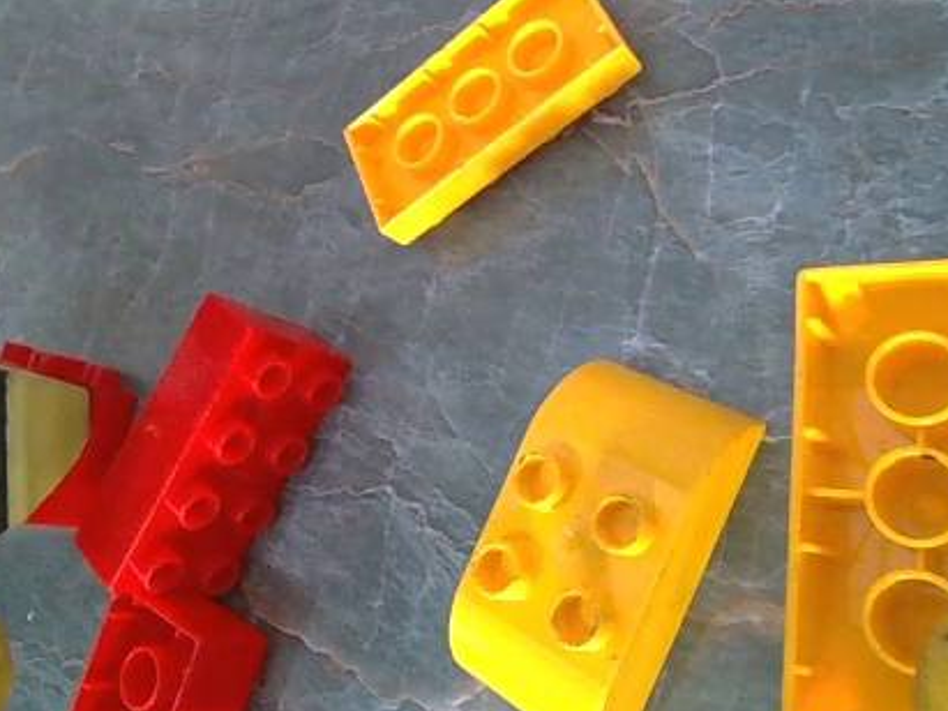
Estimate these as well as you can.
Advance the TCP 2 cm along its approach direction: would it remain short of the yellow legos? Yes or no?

yes

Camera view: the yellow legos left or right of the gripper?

right

